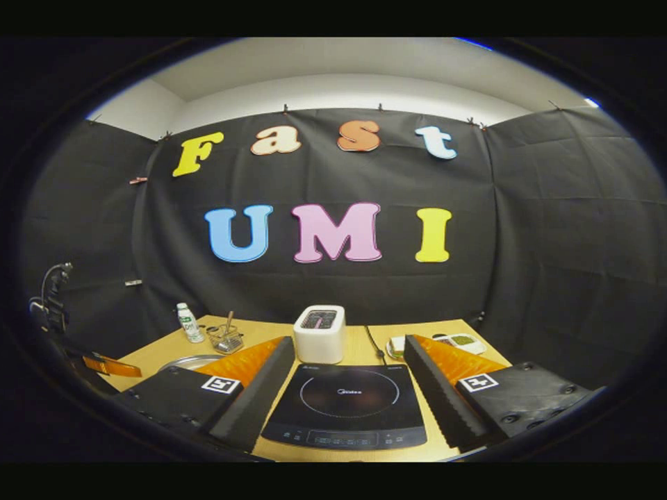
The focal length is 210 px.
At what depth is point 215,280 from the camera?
2.720ft

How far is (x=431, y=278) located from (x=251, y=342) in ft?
2.42

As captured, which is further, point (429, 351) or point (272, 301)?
point (272, 301)

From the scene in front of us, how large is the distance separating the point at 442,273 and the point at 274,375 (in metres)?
0.82

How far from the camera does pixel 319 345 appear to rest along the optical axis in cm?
46.2

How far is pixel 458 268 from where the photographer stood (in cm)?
75.9

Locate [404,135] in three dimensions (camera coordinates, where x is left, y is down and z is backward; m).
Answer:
(-0.291, -0.575, -0.729)

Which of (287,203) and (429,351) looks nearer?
(429,351)

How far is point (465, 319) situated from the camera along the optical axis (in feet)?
2.54

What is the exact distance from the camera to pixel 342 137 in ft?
2.48

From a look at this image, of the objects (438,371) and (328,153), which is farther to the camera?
(328,153)

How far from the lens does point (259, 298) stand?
0.82 meters

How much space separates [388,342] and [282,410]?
44.7 cm

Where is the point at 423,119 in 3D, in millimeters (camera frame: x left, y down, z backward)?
(-400, -717, -714)

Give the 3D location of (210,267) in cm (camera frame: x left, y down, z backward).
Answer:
(56.4, 7.7, -82.7)

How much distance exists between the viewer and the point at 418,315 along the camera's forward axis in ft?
2.58

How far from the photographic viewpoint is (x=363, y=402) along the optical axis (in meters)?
0.28

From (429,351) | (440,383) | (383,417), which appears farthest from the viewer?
(383,417)

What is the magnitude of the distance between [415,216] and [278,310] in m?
0.70

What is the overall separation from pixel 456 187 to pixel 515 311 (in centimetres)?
66.9

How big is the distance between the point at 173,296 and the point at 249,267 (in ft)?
1.91

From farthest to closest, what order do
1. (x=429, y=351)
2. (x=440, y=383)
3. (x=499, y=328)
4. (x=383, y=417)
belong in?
1. (x=499, y=328)
2. (x=383, y=417)
3. (x=429, y=351)
4. (x=440, y=383)

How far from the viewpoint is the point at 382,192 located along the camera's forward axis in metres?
0.76
